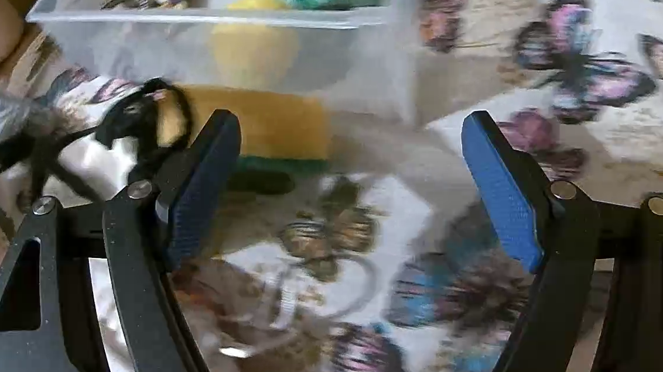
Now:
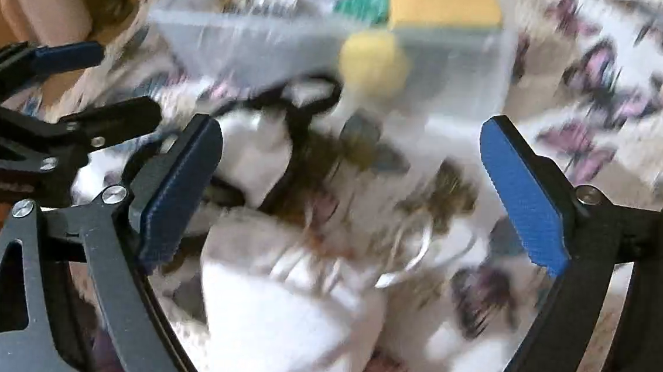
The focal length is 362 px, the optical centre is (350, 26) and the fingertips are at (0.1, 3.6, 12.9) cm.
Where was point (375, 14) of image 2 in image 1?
out of view
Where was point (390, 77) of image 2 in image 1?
[271, 60]
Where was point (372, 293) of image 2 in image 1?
[225, 362]
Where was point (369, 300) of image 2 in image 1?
[224, 368]
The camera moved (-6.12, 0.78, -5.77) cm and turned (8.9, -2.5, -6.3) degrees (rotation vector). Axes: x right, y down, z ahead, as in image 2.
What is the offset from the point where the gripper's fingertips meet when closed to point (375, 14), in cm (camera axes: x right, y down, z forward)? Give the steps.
Same point in image 1: out of view, so can't triangulate
Depth ≈ 27.4 cm
Right of the camera = (x − centre x) × depth ÷ focal length = (375 − 350) × 27.4 ÷ 362 = 1.9 cm
Down from the camera = (y − centre y) × depth ÷ focal length = (14 − 26) × 27.4 ÷ 362 = -0.9 cm
Offset = (right, down, depth) − fingertips = (1.9, -0.9, 27.4) − (0.1, 3.6, 12.9) = (1.8, -4.5, 14.5) cm
Between the fingers? no
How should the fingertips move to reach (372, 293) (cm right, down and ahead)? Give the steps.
Same point in image 1: (225, 362)
Lens distortion: too large to triangulate
Depth ≈ 11.5 cm
Right of the camera ≈ 0.9 cm
Down from the camera ≈ 10.7 cm
Offset = (right, down, depth) − fingertips = (0.9, 10.7, 11.5) − (0.1, 3.6, 12.9) = (0.8, 7.1, -1.4) cm
Between the fingers? no
